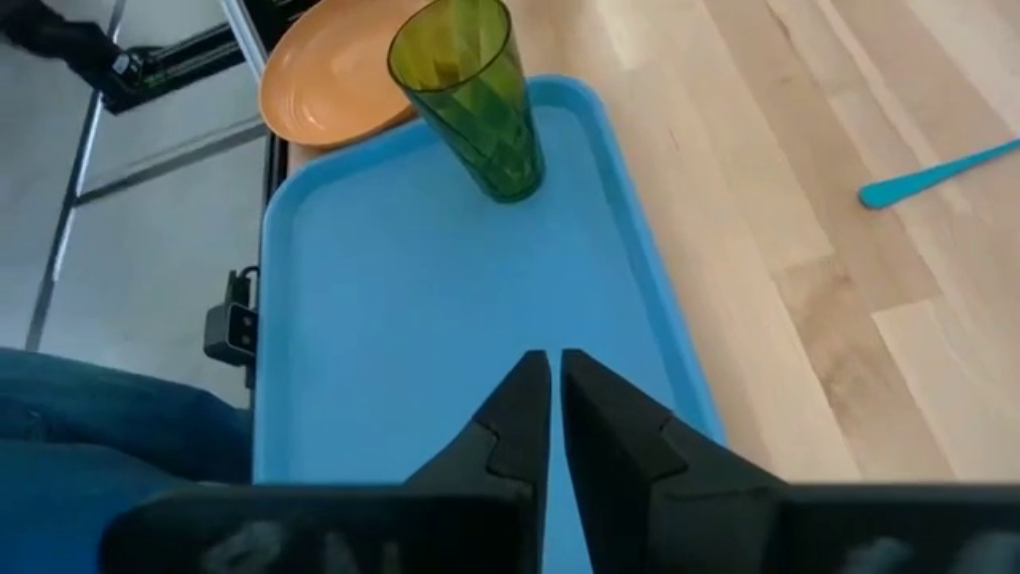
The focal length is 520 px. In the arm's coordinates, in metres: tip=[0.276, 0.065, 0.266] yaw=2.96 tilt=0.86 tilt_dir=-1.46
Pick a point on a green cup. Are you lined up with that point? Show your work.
Green cup: pixel (455, 62)
Spot straight below the gripper: (657, 489)
Offset right in the picture ~ -0.105 m
Offset up in the picture ~ 0.298 m
Picture right, in the arm's axes = (cos(yaw), sin(yaw)) = (cos(2.96), sin(2.96)) = (-0.984, 0.181)
Picture up, in the arm's axes = (-sin(yaw), cos(yaw)) = (-0.181, -0.984)
Move = offset right * picture right + offset up * picture up = -0.105 * (-0.984, 0.181) + 0.298 * (-0.181, -0.984) = (0.049, -0.312) m
Target = tip + move = (0.276, 0.065) + (0.049, -0.312) = (0.325, -0.247) m
Distance to move = sqrt(0.049**2 + (-0.312)**2) = 0.316 m
Lined up (within 0.02 m)? 0.316 >= 0.02, so no
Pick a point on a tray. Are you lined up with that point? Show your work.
Tray: pixel (426, 279)
Spot straight below the gripper: (657, 489)
Offset right in the picture ~ -0.181 m
Offset up in the picture ~ 0.182 m
Picture right, in the arm's axes = (cos(yaw), sin(yaw)) = (cos(2.96), sin(2.96)) = (-0.984, 0.181)
Picture up, in the arm's axes = (-sin(yaw), cos(yaw)) = (-0.181, -0.984)
Move = offset right * picture right + offset up * picture up = -0.181 * (-0.984, 0.181) + 0.182 * (-0.181, -0.984) = (0.145, -0.212) m
Target = tip + move = (0.276, 0.065) + (0.145, -0.212) = (0.421, -0.147) m
Distance to move = sqrt(0.145**2 + (-0.212)**2) = 0.257 m
Lined up (within 0.02 m)? 0.257 >= 0.02, so no
